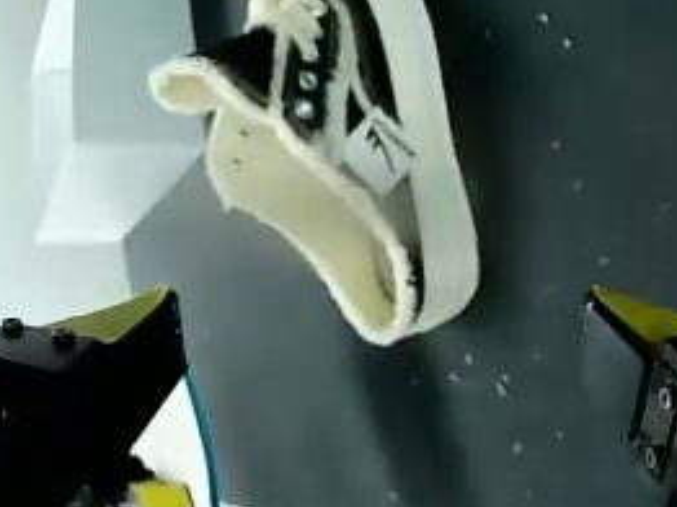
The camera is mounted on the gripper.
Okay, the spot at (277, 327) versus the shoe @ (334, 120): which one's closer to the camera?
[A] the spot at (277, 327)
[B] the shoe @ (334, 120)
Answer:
B
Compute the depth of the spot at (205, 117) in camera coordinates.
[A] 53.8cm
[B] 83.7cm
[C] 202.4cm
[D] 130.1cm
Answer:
A
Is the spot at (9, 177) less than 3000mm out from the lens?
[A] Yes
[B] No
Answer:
A
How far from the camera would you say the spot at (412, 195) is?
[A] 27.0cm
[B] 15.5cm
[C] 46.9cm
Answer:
A
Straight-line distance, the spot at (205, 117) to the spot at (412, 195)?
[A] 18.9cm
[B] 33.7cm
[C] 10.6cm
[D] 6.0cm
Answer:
B
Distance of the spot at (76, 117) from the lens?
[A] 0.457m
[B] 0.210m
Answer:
A
